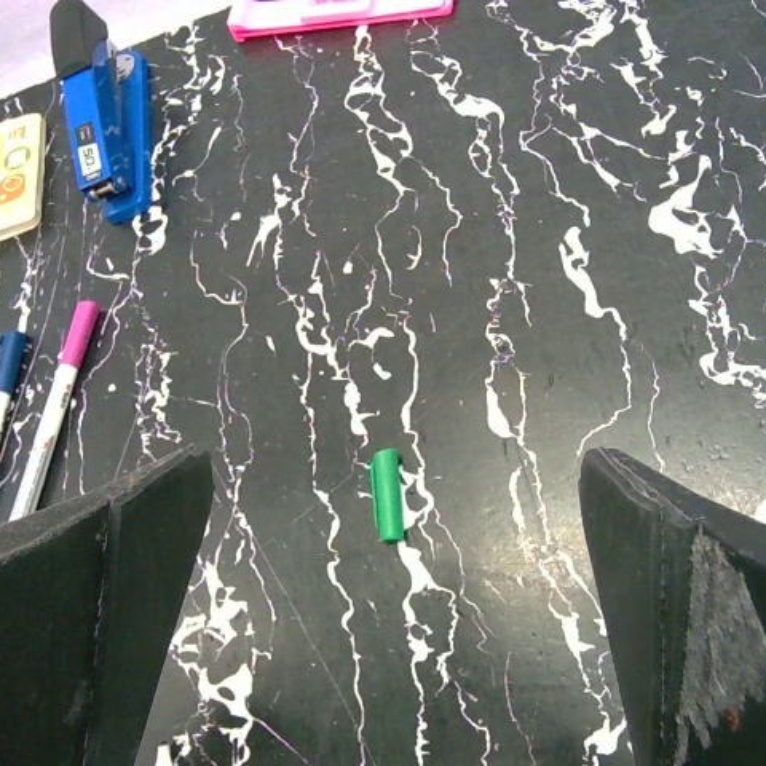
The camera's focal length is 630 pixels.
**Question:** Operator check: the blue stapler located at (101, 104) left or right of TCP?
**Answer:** Left.

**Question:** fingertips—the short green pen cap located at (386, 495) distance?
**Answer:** 141 mm.

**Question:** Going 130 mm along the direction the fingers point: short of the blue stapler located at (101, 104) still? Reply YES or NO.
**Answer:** YES.

